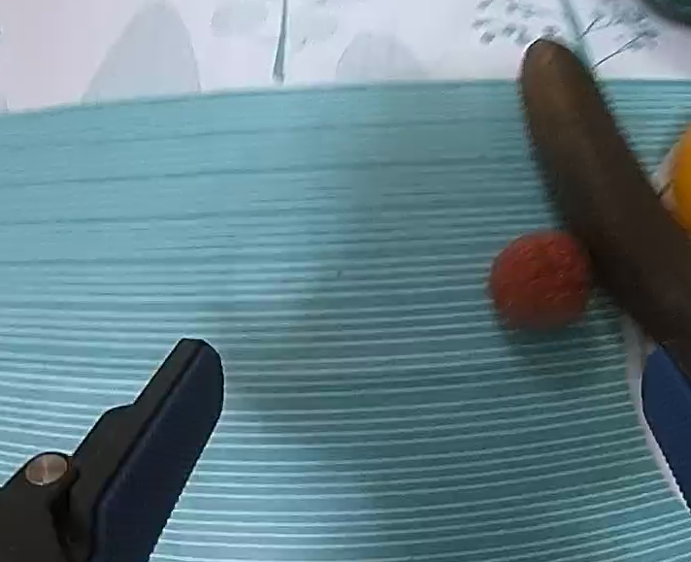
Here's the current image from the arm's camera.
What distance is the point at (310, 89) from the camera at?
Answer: About 22.5 centimeters.
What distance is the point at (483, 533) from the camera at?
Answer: About 17.7 centimeters.
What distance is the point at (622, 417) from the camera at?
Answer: About 18.4 centimeters.
